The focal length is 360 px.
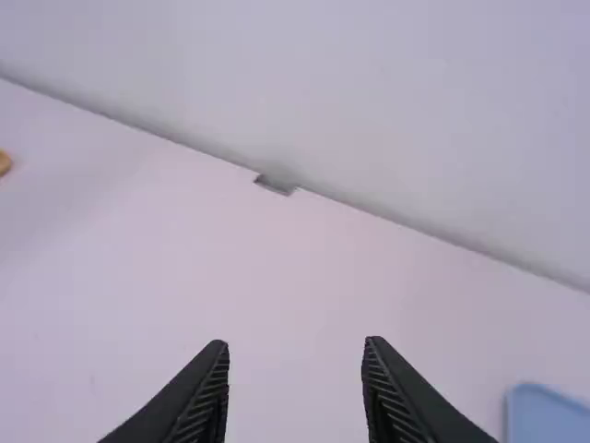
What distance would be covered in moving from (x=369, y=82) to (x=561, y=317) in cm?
39.6

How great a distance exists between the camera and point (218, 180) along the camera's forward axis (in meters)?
0.581

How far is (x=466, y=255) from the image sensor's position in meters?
0.529

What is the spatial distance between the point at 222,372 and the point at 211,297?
1.137 ft

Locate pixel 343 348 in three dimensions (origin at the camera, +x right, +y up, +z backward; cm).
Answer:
(5.2, -13.6, -40.1)

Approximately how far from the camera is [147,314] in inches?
15.75

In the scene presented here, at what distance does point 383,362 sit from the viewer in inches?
3.04

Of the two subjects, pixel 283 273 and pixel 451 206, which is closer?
pixel 283 273

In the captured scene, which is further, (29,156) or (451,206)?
(29,156)

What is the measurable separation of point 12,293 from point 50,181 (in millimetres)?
200

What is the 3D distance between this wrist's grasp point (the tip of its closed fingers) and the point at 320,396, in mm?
298

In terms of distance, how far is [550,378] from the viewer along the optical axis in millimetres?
403

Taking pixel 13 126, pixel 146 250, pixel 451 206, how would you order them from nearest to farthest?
1. pixel 146 250
2. pixel 451 206
3. pixel 13 126

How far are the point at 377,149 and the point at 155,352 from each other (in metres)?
0.386

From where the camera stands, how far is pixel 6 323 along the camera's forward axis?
1.218ft

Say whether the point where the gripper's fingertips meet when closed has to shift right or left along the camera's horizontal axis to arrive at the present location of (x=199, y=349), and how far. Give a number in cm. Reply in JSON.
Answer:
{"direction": "left", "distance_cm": 10.2}

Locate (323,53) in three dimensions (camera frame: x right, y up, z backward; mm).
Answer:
(35, 225, -472)

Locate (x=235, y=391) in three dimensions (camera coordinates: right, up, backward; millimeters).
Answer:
(-60, -163, -353)

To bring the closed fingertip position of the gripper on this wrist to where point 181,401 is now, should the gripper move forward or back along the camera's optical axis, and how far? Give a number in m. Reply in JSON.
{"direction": "back", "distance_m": 0.032}

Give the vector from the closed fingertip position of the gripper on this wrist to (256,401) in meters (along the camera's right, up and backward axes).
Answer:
(-0.039, -0.136, -0.254)

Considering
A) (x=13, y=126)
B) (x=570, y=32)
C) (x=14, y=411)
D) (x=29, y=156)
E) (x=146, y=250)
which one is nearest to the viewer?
(x=14, y=411)

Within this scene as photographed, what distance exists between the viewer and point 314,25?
0.455 metres

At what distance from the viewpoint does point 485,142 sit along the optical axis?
0.456 metres

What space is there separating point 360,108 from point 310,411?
0.378 m

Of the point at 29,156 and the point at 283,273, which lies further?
the point at 29,156

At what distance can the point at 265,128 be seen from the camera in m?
0.578

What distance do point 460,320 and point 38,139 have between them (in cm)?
70.1
